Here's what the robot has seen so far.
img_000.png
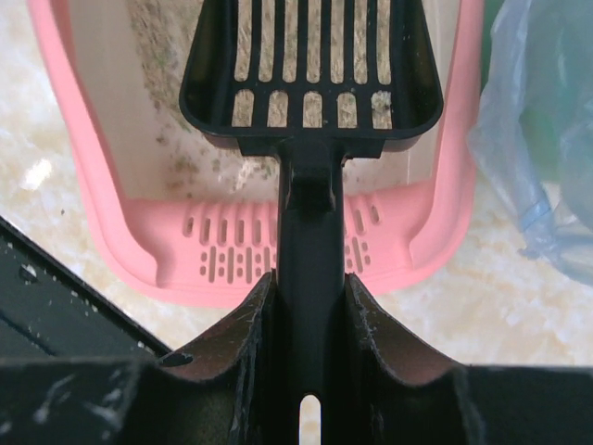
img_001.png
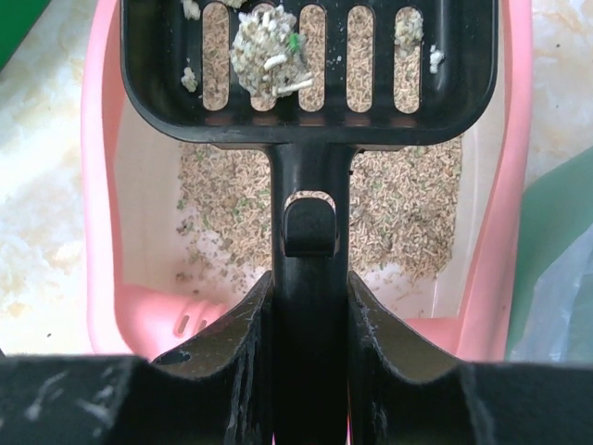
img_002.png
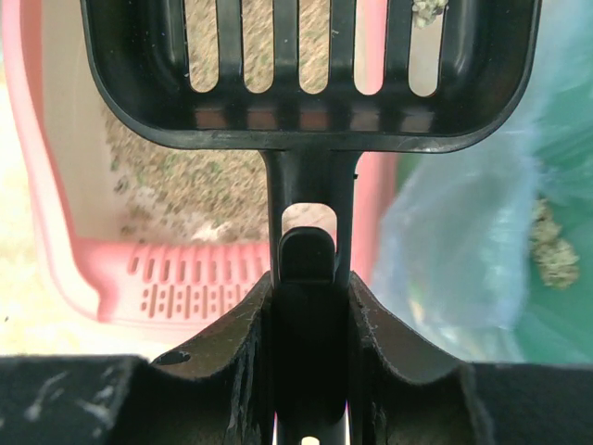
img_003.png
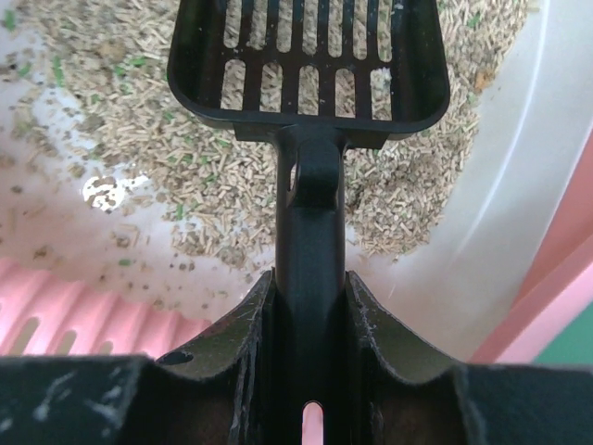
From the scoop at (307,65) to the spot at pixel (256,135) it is 4.5cm.
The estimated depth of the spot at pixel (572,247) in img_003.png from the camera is 14.0cm.
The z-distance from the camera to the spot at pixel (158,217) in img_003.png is 21.1cm.
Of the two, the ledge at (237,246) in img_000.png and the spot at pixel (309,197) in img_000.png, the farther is the ledge at (237,246) in img_000.png.
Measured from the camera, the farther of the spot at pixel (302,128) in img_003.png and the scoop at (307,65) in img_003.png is the scoop at (307,65) in img_003.png.
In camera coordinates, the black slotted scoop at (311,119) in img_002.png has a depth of 10.5cm.
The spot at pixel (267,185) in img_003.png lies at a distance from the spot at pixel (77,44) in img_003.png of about 10.9cm.
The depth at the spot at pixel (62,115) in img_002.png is 35.5cm.
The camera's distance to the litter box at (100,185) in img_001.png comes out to 23.6cm.
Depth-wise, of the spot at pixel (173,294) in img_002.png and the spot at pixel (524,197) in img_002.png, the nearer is the spot at pixel (524,197) in img_002.png.
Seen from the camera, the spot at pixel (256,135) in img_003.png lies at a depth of 14.4cm.
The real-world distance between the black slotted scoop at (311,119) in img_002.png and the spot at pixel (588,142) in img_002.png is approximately 29.0cm.
